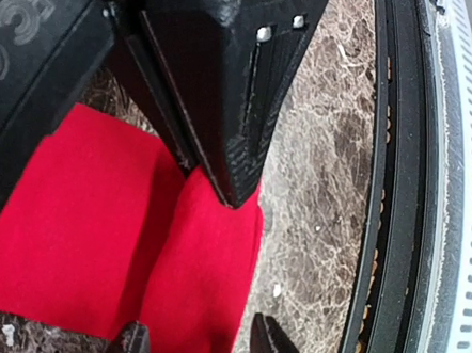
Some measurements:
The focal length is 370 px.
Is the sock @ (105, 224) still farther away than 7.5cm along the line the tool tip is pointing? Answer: No
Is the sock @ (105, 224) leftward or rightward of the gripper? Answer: Left
